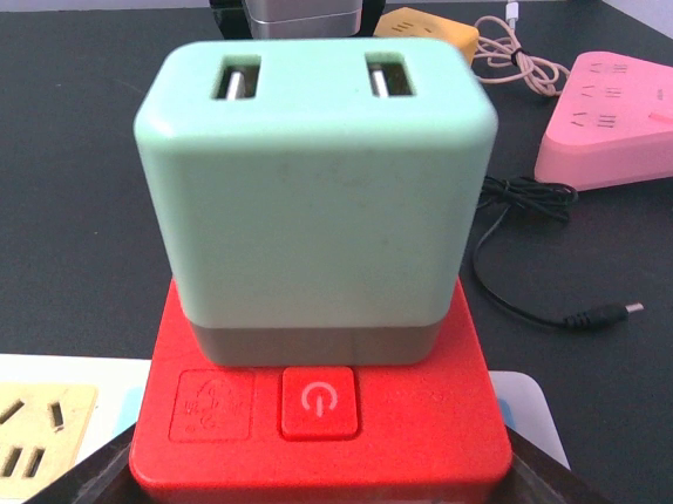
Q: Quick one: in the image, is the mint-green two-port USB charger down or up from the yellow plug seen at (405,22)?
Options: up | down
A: down
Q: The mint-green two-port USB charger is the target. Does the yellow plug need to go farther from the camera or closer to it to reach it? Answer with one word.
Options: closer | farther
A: closer
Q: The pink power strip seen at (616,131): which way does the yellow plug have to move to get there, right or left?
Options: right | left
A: right
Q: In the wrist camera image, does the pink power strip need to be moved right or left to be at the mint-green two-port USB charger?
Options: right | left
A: left
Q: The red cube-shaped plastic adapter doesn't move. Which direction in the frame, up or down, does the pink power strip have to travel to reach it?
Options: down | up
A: down
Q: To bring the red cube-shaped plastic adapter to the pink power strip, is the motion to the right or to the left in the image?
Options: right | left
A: right
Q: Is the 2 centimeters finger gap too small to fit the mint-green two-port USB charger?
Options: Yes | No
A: Yes
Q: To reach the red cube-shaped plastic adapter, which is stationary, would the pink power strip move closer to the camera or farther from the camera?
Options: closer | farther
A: closer
